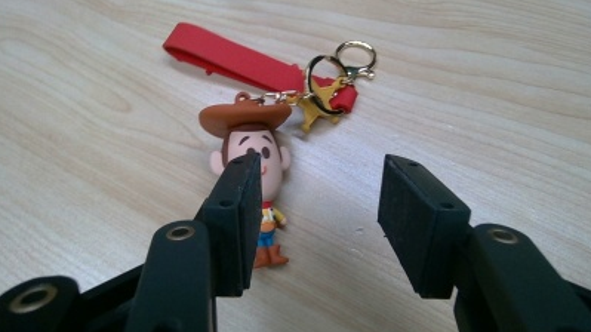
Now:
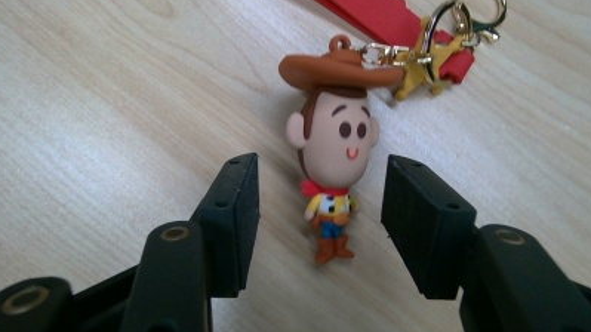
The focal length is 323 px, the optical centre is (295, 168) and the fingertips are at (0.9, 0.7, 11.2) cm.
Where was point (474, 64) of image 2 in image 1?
[360, 96]
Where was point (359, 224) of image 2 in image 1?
[287, 233]
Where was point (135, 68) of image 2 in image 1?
[103, 151]
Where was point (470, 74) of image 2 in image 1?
[359, 103]
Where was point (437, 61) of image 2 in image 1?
[325, 97]
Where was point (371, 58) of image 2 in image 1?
[268, 103]
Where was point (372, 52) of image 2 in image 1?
[268, 99]
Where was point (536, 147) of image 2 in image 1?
[429, 145]
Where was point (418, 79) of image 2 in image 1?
[314, 113]
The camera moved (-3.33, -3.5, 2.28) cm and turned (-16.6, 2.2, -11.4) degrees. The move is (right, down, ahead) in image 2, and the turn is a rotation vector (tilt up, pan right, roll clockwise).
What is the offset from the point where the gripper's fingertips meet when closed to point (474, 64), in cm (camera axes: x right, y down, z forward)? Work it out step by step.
Match in image 1: (360, 96)
Lens distortion: small
Corrected for the turn = (360, 96) rotated by (16.6, -2.2, 11.4) degrees = (378, 5)
Shift in x = 378 - 474 = -96 px
Pixels from centre = 378 - 295 = 83 px
Depth = (focal length * move right - pixels from centre * move ahead) / shift = (323 * (-3.33) - 83 * 2.28) / (-96) = (-1075.59 - 189.24) / (-96) = -1264.83 / (-96) = 13.2 cm
Right of the camera = (x - centre x) * depth / focal length = (474 - 295) * 13.2 / 323 = 7.3 cm
Down from the camera = (y - centre y) * depth / focal length = (64 - 168) * 13.2 / 323 = -4.3 cm
From the fingertips = (right, down, depth) - fingertips = (7.3, -4.3, 13.2) - (0.9, 0.7, 11.2) = (6.4, -5.0, 2.0) cm
Is that point where the fingertips would close? no
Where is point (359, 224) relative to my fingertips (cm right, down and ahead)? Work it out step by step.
Match in image 1: (287, 233)
Lens distortion: small
Corrected for the turn = (287, 233) rotated by (16.6, -2.2, 11.4) degrees = (271, 135)
Shift in y = 135 - 224 = -89 px
Pixels from centre = 135 - 168 = -33 px
Depth = (focal length * move down - pixels from centre * move ahead) / shift = (323 * (-3.5) - (-33) * 2.28) / (-89) = (-1130.5 - (-75.24)) / (-89) = -1055.26 / (-89) = 11.9 cm
Right of the camera = (x - centre x) * depth / focal length = (359 - 295) * 11.9 / 323 = 2.4 cm
Down from the camera = (y - centre y) * depth / focal length = (224 - 168) * 11.9 / 323 = 2.1 cm
From the fingertips = (right, down, depth) - fingertips = (2.4, 2.1, 11.9) - (0.9, 0.7, 11.2) = (1.5, 1.4, 0.7) cm
Is that point where the fingertips would close? maybe
